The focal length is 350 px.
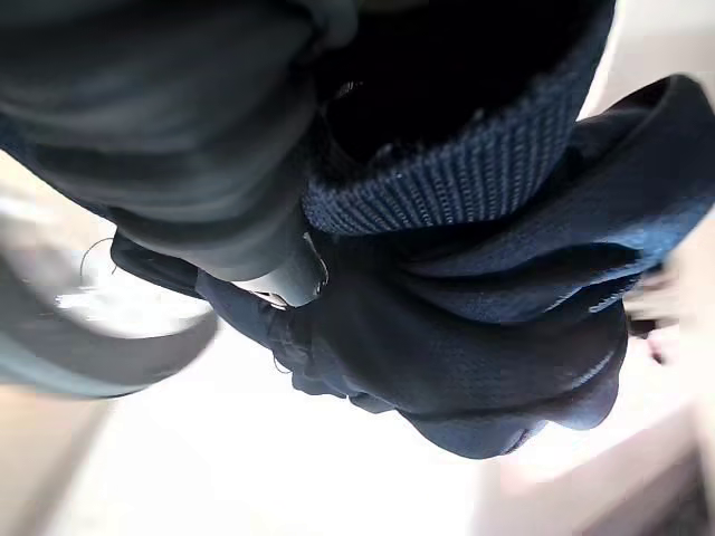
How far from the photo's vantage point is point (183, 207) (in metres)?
0.072

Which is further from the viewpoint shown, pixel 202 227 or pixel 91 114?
pixel 202 227

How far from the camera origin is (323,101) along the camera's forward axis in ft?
0.243

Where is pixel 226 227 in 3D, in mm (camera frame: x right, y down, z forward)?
(-25, -13, 77)

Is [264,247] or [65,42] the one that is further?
[264,247]

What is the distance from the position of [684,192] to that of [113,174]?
0.389 feet

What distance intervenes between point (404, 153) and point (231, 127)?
31 mm

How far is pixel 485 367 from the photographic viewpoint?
0.087 meters

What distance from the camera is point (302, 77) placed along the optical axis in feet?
0.214

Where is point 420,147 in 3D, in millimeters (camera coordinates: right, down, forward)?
(14, -25, 63)

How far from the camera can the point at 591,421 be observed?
97mm

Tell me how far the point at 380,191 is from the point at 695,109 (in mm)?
74

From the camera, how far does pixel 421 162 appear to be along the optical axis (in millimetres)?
64

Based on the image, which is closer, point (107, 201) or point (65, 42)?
point (65, 42)

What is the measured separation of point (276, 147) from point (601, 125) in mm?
74

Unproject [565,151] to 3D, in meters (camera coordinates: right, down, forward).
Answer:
(0.050, -0.030, 0.079)

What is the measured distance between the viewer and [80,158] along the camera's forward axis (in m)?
0.065

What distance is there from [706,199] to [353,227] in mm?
79

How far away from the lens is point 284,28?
0.175 ft

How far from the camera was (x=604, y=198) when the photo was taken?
0.078 meters
